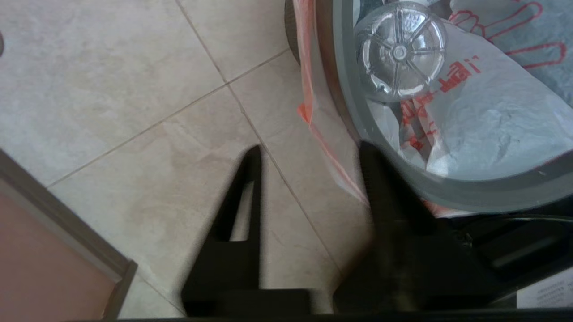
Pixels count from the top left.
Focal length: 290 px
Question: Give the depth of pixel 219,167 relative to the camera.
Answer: around 17.3 in

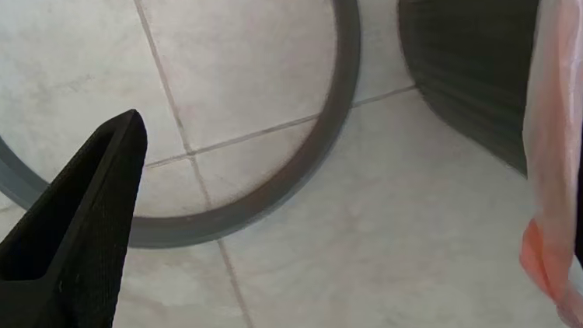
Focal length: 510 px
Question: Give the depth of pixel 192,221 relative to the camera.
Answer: around 13.0 in

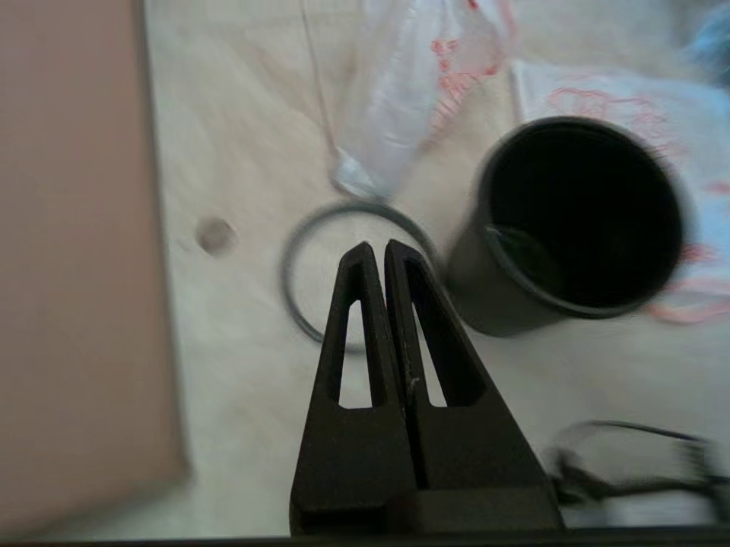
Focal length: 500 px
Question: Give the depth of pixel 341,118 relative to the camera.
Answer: around 34.0 in

